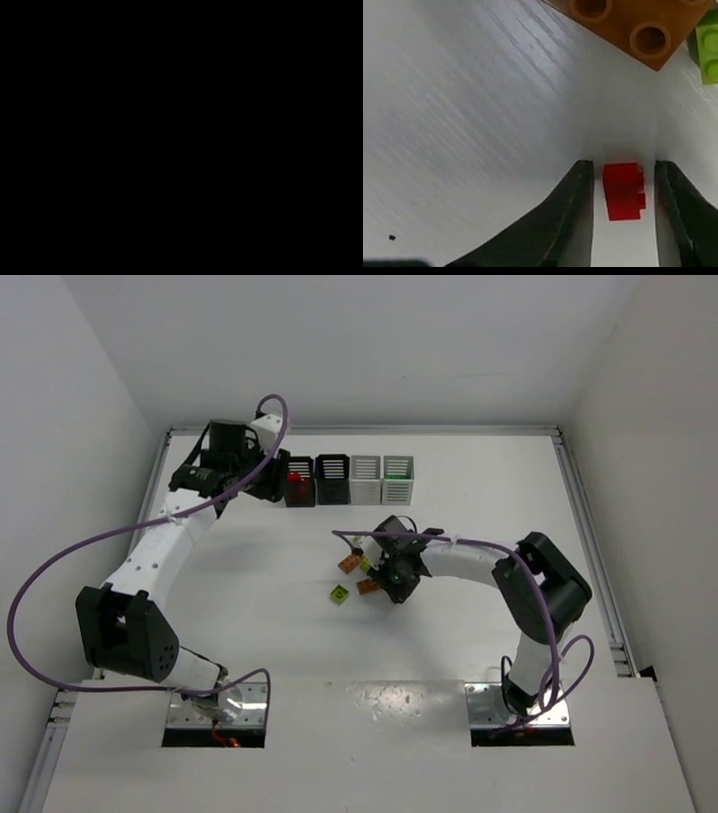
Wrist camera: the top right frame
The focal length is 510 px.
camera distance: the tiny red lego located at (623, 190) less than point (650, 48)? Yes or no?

no

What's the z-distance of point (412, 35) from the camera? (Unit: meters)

Point (412, 35) sits about 0.137 meters away.

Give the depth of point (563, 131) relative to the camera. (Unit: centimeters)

Maybe 14.6 centimeters.

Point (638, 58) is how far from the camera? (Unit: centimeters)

Around 11.8 centimeters.

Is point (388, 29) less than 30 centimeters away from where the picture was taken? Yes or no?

yes

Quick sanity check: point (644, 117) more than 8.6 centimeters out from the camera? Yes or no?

yes

